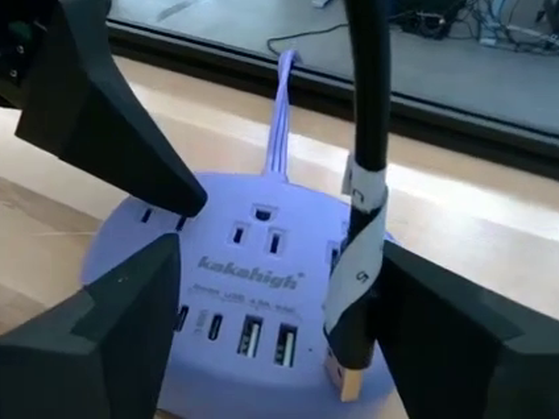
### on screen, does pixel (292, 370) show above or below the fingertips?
below

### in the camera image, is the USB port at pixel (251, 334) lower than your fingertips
yes

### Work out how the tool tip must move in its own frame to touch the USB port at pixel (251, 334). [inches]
left: 0.2, then down: 1.2, then forward: 0.2

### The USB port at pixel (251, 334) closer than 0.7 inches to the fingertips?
no

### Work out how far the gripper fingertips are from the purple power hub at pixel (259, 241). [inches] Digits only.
1.7

